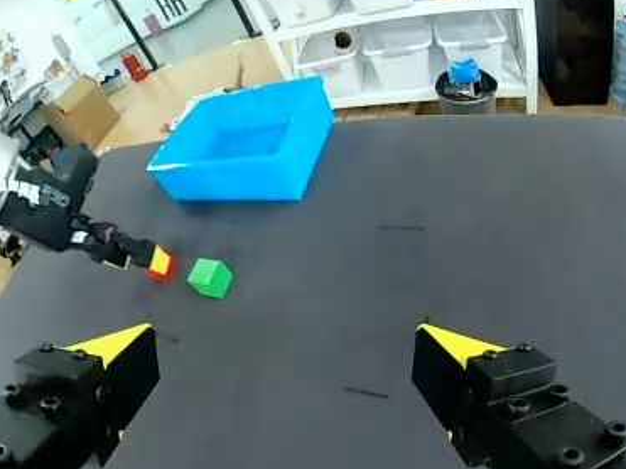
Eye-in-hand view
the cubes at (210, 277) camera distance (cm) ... 34.8
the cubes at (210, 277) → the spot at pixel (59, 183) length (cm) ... 17.8
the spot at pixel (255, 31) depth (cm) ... 319.0
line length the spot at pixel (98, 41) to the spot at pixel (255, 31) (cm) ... 217.8
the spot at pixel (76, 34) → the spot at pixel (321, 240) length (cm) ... 498.2
